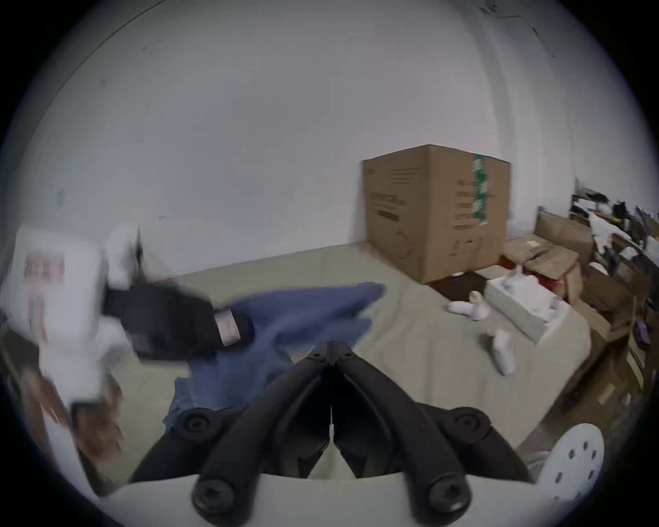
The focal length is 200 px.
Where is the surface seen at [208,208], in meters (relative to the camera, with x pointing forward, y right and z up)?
(0.940, -0.685, 0.317)

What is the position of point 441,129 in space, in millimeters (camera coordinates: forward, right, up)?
(984, 767, 926)

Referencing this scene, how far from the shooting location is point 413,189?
0.626 meters

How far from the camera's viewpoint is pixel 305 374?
0.251ft

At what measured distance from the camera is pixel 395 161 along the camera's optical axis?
695 mm

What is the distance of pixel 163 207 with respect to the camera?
861 millimetres

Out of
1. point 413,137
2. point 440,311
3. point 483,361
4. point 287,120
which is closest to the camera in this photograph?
point 483,361

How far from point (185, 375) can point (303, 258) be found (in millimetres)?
775

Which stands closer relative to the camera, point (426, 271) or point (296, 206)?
point (426, 271)

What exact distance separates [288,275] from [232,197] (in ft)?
1.822

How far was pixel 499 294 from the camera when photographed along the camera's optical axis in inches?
17.66

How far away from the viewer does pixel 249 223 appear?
1028 mm

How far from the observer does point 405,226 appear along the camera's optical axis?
72.9 cm

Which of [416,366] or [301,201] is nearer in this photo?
[416,366]

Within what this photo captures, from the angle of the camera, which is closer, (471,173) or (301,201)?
(471,173)

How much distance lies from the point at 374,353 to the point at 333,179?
0.922 metres

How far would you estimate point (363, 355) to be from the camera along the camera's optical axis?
419 mm

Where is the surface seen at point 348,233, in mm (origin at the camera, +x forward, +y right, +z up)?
(1172, 118, 188)

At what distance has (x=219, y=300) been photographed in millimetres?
705

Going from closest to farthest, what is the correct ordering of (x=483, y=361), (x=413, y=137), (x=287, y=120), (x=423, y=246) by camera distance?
(x=483, y=361), (x=423, y=246), (x=287, y=120), (x=413, y=137)

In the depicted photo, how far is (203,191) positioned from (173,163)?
283 mm

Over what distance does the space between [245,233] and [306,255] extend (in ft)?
1.245

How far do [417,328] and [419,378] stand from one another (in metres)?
0.161
